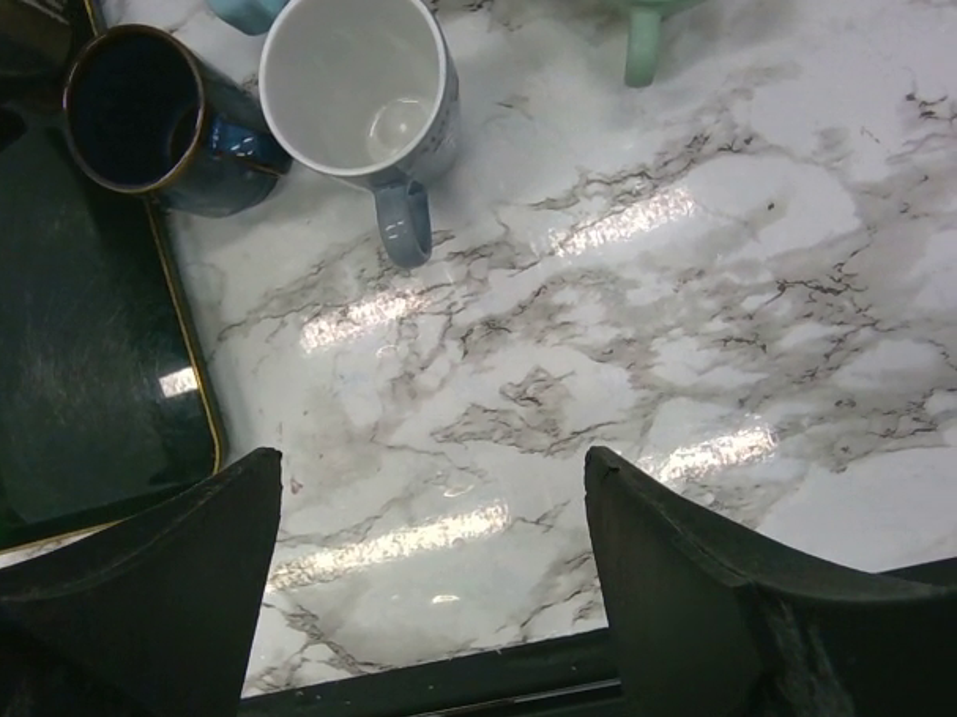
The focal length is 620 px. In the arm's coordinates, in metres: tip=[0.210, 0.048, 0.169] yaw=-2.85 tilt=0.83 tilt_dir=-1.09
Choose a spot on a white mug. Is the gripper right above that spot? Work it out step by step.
White mug: at (361, 87)
Spot straight below the gripper: (509, 403)
Offset right in the picture ≈ -0.065 m
Offset up in the picture ≈ 0.149 m
Picture right, in the arm's axes = (cos(yaw), sin(yaw)) = (cos(-2.85), sin(-2.85)) = (-0.958, -0.287)
Picture up, in the arm's axes = (-sin(yaw), cos(yaw)) = (0.287, -0.958)
Move = offset right × picture right + offset up × picture up = -0.065 × (-0.958, -0.287) + 0.149 × (0.287, -0.958) = (0.105, -0.124) m
New position = tip + move = (0.210, 0.048) + (0.105, -0.124) = (0.315, -0.076) m
Length of the move = √(0.105² + (-0.124)²) = 0.162 m
Lined up (within 0.02 m)? 0.162 ≥ 0.02, so no
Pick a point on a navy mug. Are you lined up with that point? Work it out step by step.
Navy mug: at (145, 111)
Spot straight below the gripper: (509, 403)
Offset right in the picture ≈ -0.158 m
Offset up in the picture ≈ 0.136 m
Picture right, in the arm's axes = (cos(yaw), sin(yaw)) = (cos(-2.85), sin(-2.85)) = (-0.958, -0.287)
Picture up, in the arm's axes = (-sin(yaw), cos(yaw)) = (0.287, -0.958)
Move = offset right × picture right + offset up × picture up = -0.158 × (-0.958, -0.287) + 0.136 × (0.287, -0.958) = (0.190, -0.085) m
New position = tip + move = (0.210, 0.048) + (0.190, -0.085) = (0.400, -0.037) m
Length of the move = √(0.190² + (-0.085)²) = 0.208 m
Lined up (within 0.02 m)? 0.208 ≥ 0.02, so no
